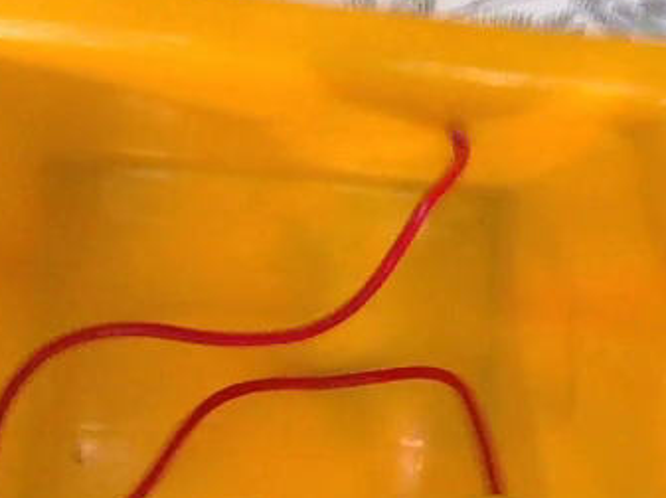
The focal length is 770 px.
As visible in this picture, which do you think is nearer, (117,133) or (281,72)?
(281,72)

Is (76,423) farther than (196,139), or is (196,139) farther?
(76,423)

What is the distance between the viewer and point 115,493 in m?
0.16

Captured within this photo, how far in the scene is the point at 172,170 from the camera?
0.16 m

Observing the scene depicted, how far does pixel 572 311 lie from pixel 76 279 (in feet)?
0.32

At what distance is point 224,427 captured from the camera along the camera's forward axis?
0.16 m

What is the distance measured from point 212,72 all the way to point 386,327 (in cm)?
8.3

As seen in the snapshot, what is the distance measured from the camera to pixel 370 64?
9.7cm

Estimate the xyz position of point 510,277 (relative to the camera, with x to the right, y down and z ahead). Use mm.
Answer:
(38, 6, 164)

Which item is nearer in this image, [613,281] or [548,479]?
[613,281]

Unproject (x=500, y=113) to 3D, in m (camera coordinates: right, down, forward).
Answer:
(0.024, -0.020, 0.111)

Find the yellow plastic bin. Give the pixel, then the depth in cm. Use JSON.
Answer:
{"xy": [645, 163], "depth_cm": 10.6}

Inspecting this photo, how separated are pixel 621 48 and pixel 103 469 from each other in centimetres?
12.6

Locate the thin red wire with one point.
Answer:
[236, 336]

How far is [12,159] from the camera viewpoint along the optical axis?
0.13 meters

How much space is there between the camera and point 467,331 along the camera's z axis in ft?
0.56

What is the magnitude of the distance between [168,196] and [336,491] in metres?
0.07

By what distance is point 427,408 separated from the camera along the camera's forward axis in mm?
168

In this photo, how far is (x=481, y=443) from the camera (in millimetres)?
168
